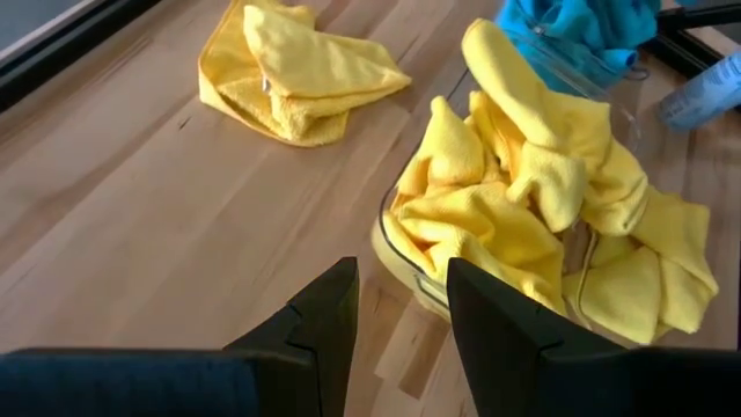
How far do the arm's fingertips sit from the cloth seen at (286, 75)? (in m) 0.295 meters.
